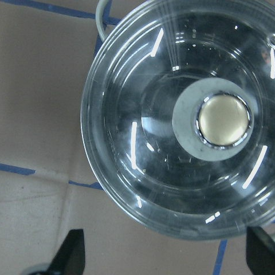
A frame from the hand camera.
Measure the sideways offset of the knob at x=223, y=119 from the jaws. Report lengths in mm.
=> right: 47 mm
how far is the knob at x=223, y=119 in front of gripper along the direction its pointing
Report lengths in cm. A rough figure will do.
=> approximately 4 cm
